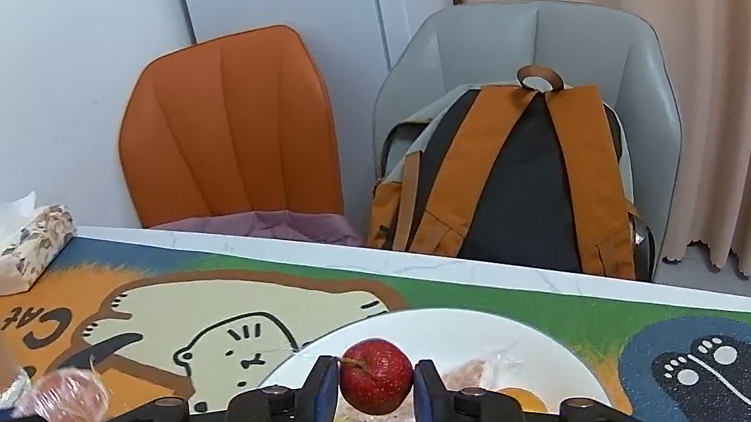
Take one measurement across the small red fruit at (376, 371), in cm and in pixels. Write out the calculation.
True span ≈ 2.2 cm
Endpoints: (375, 415), (377, 338)
Span in the image = √((377 - 375)² + (415 - 338)²) = 77 px
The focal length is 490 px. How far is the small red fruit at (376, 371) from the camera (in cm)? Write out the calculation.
Distance = focal length · true span / span in the image = 490 · 2.2 / 77 = 14.0 cm
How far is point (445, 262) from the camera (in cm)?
42.0
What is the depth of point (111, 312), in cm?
43.8
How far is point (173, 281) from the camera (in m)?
0.47
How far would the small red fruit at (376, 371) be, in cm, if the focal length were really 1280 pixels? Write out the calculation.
Distance = focal length · true span / span in the image = 1280 · 2.2 / 77 = 36.6 cm
